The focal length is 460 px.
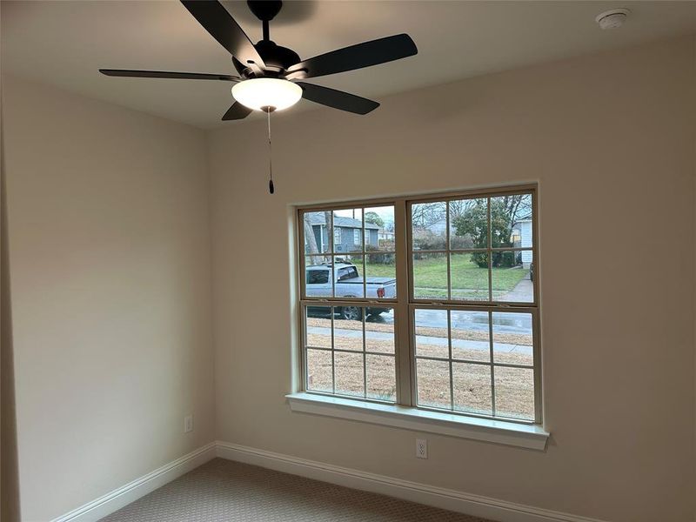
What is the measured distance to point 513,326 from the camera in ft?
8.81

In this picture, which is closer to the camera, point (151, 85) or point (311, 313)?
point (151, 85)

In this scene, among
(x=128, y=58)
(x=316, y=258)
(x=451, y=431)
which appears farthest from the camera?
(x=316, y=258)

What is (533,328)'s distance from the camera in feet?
8.62

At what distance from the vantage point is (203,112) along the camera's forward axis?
3117mm

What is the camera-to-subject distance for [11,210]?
7.88 ft

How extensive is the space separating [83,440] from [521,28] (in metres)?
3.20

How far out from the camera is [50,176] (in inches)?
101

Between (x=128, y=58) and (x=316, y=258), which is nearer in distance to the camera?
(x=128, y=58)

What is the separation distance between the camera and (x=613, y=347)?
7.72 feet

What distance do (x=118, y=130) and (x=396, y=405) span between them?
8.25ft

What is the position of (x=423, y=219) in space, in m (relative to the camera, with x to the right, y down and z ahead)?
(0.48, -0.26, 2.93)

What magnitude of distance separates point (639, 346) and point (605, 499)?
82 cm

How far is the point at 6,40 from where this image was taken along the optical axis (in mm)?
2033

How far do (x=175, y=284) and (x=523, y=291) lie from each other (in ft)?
7.71

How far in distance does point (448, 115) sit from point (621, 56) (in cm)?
90

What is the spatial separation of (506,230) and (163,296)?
233 centimetres

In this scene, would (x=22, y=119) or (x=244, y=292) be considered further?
(x=244, y=292)

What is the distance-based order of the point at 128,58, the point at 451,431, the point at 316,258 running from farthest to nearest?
the point at 316,258, the point at 451,431, the point at 128,58

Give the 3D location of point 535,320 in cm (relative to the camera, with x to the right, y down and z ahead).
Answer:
(107, 34, 262)

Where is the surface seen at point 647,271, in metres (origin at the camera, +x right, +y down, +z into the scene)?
(1.48, 0.05, 2.27)

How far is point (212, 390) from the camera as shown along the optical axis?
11.8ft

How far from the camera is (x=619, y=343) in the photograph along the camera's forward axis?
2.34 meters
